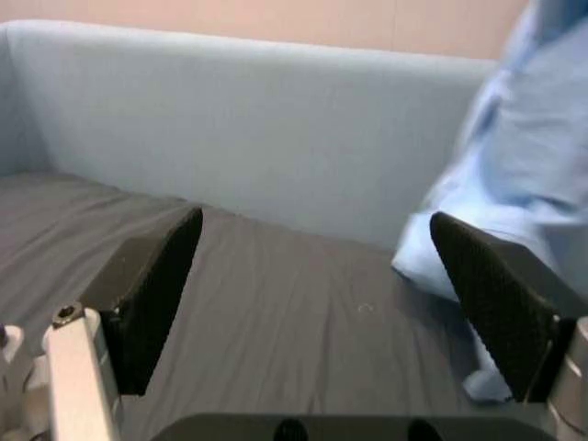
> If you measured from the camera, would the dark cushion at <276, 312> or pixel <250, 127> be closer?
dark cushion at <276, 312>
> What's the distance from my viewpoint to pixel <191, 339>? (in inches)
16.8
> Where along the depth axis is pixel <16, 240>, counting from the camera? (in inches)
22.2
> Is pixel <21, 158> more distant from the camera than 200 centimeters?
no
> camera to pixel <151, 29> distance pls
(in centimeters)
89.1
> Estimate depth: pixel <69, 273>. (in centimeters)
50.1
